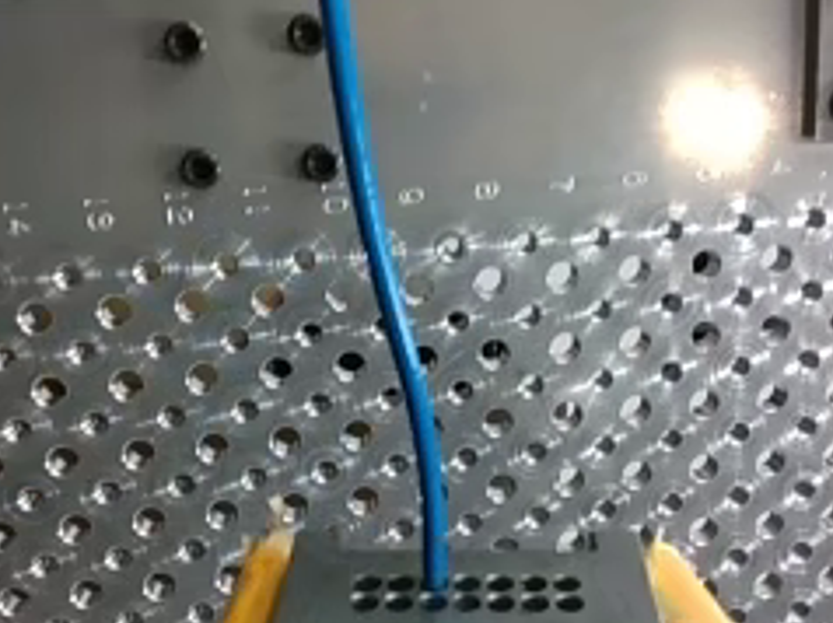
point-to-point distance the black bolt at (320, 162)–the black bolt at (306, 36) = 3.0 centimeters.
